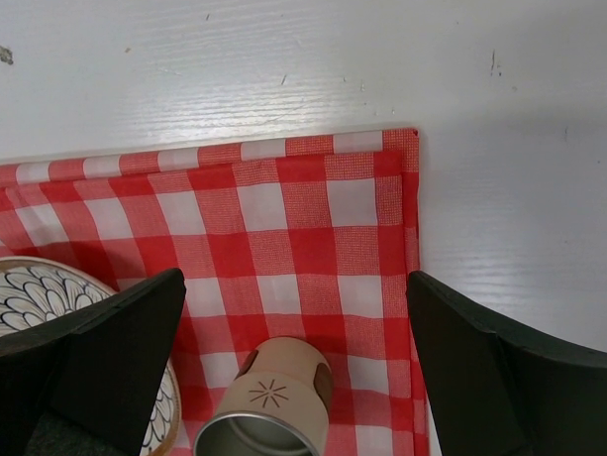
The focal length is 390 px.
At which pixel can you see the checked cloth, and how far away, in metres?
[310, 211], 0.240 metres

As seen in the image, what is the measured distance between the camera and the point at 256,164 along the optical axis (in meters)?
0.23

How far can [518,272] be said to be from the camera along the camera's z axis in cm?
23.6

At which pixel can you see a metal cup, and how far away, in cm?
[270,409], 21.3 cm

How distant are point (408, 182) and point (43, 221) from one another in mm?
259

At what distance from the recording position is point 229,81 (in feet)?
0.78

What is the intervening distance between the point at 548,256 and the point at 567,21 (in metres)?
0.13

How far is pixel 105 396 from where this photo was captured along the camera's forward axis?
9.6cm

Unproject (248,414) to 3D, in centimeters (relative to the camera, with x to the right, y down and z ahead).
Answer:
(-3.0, 10.0, 20.7)

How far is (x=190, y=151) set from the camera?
24.9 centimetres

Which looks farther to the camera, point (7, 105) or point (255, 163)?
point (7, 105)

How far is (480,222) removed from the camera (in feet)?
0.76

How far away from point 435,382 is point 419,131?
0.15 meters

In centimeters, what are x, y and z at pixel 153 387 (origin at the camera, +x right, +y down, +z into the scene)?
(-4.8, 5.1, 12.4)

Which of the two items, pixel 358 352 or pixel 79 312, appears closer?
pixel 79 312

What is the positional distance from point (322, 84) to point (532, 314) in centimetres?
19.4

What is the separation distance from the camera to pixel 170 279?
13.9 centimetres

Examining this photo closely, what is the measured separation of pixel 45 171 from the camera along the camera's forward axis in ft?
0.89

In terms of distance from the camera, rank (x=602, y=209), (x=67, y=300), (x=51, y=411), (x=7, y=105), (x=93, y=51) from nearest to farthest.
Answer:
(x=51, y=411), (x=602, y=209), (x=93, y=51), (x=7, y=105), (x=67, y=300)
